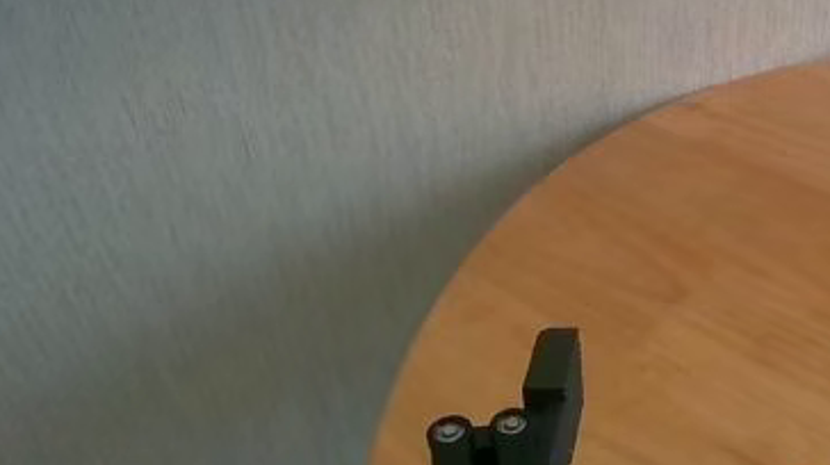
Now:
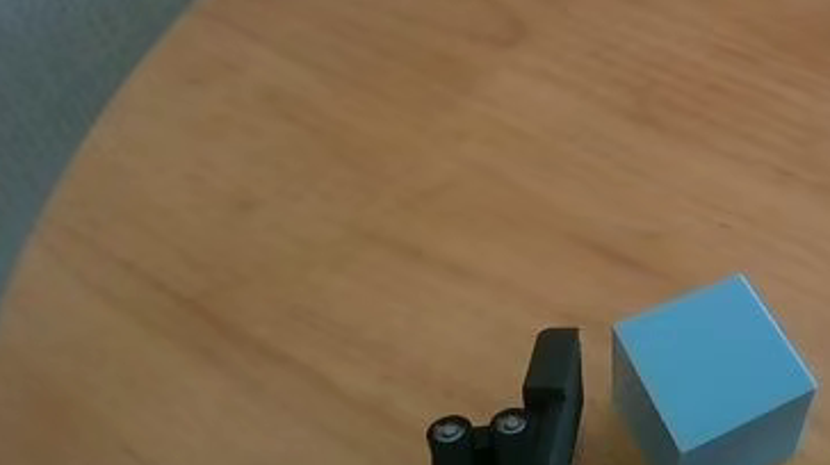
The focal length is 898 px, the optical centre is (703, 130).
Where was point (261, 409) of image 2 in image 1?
out of view
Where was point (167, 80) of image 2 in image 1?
[452, 317]
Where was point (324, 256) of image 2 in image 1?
hidden
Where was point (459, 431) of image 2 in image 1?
on the gripper
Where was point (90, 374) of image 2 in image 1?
out of view
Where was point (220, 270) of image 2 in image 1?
hidden
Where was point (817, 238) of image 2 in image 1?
out of view
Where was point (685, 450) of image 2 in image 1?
out of view
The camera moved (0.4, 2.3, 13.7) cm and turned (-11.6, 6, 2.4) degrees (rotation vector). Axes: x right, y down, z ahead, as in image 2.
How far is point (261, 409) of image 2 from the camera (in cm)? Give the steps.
Same point in image 1: out of view, so can't triangulate
Depth by eye ≈ 19.3 cm
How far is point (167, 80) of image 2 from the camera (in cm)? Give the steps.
Same point in image 1: (452, 317)
Lens distortion: small
With the camera's turn undone = (452, 317) rotated by (11.6, -6, -2.4) degrees = (358, 148)
Disparity in x = 358 - 167 = 191 px
Pixels from centre = 358 - 703 = -345 px
Depth = (focal length × move right - pixels from centre × move ahead) / disparity = (898 × 0.4 - (-345) × 13.7) / 191 = (359.2 - (-4726.5)) / 191 = 5085.7 / 191 = 26.6 cm
